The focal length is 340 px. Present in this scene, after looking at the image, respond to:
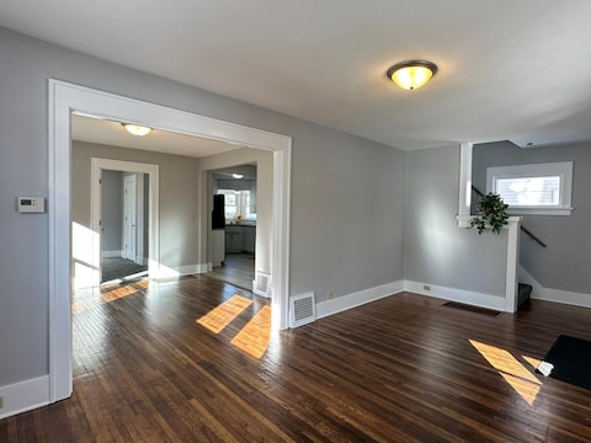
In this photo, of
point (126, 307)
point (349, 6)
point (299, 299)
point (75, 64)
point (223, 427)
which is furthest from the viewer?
point (126, 307)

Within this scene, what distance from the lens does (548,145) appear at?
4746 mm

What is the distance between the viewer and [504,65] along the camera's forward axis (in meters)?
2.28

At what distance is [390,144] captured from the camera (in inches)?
203

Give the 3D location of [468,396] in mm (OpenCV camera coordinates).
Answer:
(1303, 1316, 2387)

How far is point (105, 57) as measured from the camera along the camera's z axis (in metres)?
2.63

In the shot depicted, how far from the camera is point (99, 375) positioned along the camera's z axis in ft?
9.53

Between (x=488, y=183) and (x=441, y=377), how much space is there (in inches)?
162

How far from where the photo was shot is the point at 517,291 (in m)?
4.59

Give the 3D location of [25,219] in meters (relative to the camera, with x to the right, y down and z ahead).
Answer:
(-1.77, -0.01, 2.43)

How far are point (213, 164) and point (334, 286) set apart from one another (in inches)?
151

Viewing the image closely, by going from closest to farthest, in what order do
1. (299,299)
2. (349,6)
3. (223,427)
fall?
1. (349,6)
2. (223,427)
3. (299,299)

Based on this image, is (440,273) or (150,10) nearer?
(150,10)

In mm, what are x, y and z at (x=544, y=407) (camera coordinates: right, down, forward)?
(1783, 1332, 2214)

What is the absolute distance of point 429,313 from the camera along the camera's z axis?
4.39 m

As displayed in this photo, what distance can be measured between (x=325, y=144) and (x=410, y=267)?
107 inches

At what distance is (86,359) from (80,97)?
7.32 ft

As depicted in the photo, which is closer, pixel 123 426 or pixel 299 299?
pixel 123 426

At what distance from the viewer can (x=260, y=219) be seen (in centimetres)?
570

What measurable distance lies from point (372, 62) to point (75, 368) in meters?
3.44

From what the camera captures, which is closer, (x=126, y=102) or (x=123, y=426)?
(x=123, y=426)

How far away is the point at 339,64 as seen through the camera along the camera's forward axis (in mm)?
2449

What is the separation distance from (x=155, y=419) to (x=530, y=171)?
5863 mm
